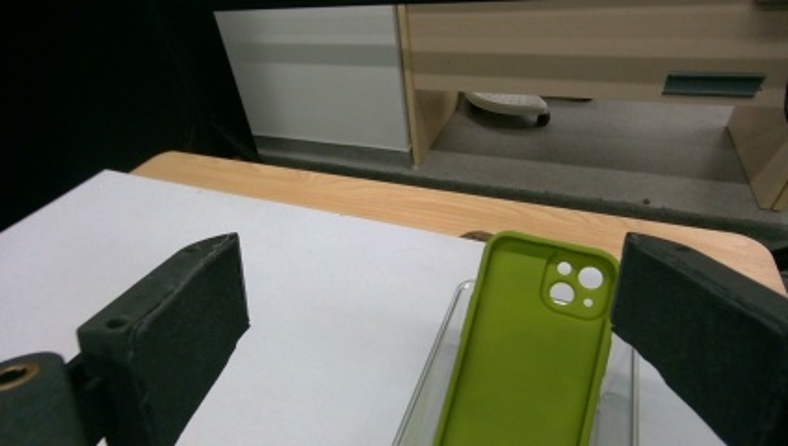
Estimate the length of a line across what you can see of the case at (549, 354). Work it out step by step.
Actual size: about 7.6 cm
Edge pixels: (462, 335), (607, 367)
Apparent size = sqrt((607 - 462)^2 + (367 - 335)^2) = 148 px
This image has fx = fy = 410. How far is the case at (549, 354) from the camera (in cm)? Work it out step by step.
Depth = focal length * actual size / apparent size = 410 * 7.6 / 148 = 21.1 cm
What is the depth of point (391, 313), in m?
0.332
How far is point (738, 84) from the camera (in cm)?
107.2
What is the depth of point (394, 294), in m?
0.346
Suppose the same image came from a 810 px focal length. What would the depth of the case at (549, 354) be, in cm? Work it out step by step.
Depth = focal length * actual size / apparent size = 810 * 7.6 / 148 = 41.6 cm
